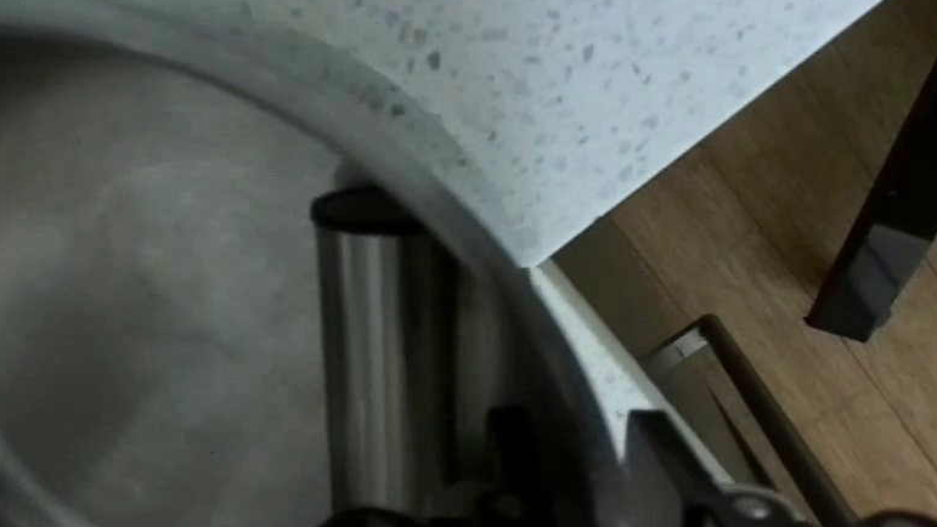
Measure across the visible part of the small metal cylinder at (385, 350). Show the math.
Actual size ≈ 2.7 cm
Endpoints: (323, 355), (452, 346)
Size in the image = √((452 − 323)² + (355 − 346)²) = 129 px
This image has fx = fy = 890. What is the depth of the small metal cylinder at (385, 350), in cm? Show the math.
Distance = focal length × actual size ÷ size in the image = 890 × 2.7 ÷ 129 = 18.6 cm
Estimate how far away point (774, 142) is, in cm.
104.8
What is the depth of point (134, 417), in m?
0.240
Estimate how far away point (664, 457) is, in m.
0.146
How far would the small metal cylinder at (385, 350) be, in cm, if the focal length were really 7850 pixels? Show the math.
Distance = focal length × actual size ÷ size in the image = 7850 × 2.7 ÷ 129 = 164.3 cm
